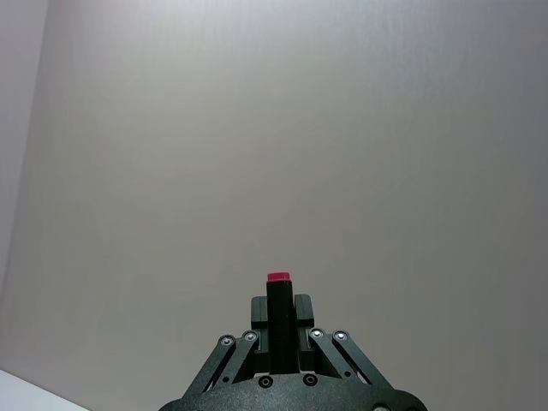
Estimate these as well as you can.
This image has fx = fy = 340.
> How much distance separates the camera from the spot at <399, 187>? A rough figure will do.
It's about 36 centimetres away.
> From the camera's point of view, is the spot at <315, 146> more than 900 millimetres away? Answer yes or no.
no
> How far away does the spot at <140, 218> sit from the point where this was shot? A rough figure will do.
53 centimetres, roughly.
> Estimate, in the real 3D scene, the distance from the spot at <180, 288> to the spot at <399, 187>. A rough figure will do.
About 32 centimetres apart.
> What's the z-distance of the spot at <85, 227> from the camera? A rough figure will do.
59 centimetres.
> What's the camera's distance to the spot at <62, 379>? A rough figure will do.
The camera is 57 centimetres from the spot at <62, 379>.
